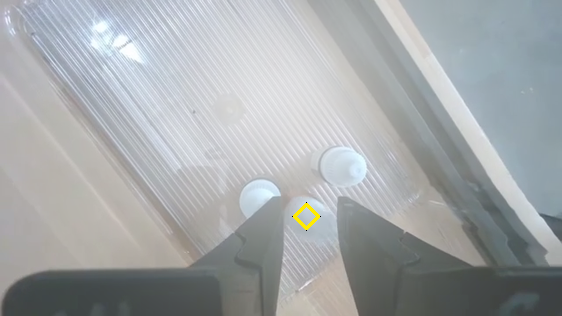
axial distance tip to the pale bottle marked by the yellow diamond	3.0cm.
